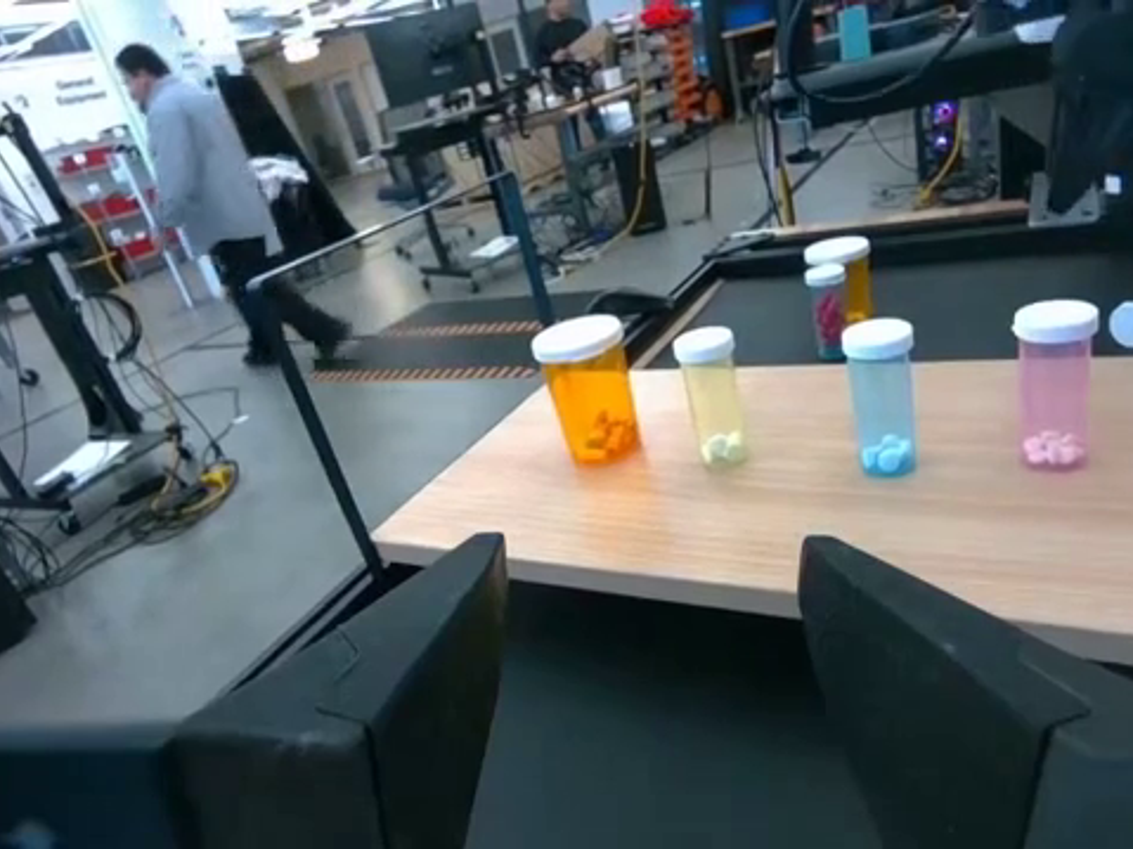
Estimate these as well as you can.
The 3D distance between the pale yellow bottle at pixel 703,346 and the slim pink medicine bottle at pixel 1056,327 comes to 137 millimetres.
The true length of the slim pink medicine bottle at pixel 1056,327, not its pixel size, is 65 millimetres.
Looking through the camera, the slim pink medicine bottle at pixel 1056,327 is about 268 millimetres away.
